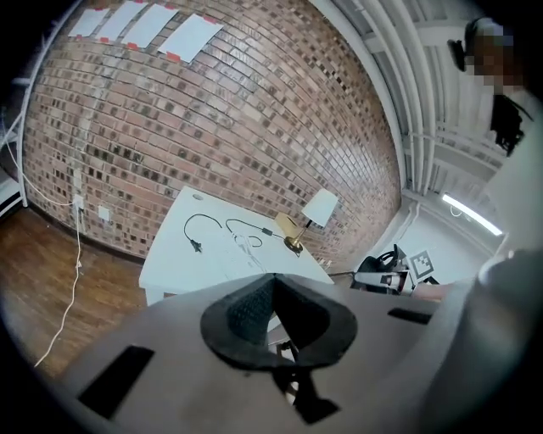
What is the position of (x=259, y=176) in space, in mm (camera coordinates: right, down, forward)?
(-86, -233, 800)

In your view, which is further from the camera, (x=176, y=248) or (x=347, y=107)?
(x=347, y=107)

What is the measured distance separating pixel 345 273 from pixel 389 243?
1395 millimetres

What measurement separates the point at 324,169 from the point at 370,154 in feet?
2.38

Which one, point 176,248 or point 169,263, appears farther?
point 176,248

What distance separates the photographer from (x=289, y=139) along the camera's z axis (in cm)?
75.2

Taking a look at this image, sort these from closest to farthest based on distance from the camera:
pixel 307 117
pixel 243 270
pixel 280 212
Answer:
pixel 243 270, pixel 307 117, pixel 280 212

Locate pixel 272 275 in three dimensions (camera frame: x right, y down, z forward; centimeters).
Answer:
(0.0, 5.5, 10.4)

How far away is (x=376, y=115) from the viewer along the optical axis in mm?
913

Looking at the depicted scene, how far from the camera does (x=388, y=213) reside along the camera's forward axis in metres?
2.30

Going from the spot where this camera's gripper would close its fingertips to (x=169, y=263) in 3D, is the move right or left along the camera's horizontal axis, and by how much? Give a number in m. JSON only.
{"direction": "left", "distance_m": 0.257}

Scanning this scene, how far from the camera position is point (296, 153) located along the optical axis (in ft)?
2.69

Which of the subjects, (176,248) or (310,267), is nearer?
(176,248)

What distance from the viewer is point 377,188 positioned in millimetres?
1540

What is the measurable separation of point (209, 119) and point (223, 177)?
0.33 m

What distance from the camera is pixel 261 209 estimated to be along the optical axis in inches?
36.69

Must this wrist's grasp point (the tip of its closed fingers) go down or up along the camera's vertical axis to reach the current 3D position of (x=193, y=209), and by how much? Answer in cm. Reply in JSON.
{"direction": "up", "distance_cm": 6.7}

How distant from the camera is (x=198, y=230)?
0.42m

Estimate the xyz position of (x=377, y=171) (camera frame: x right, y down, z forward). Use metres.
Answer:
(1.375, -0.541, 1.353)

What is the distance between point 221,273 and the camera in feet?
1.05

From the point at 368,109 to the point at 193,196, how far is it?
1619mm

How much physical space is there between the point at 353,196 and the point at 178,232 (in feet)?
5.26

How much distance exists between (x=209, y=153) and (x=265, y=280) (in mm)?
722

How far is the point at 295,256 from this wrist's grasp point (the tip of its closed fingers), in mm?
596

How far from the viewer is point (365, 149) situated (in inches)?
42.09

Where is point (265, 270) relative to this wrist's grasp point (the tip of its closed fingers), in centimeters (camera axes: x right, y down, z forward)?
(-3.5, 15.4, 32.4)

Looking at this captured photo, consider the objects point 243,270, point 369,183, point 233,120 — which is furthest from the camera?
point 369,183
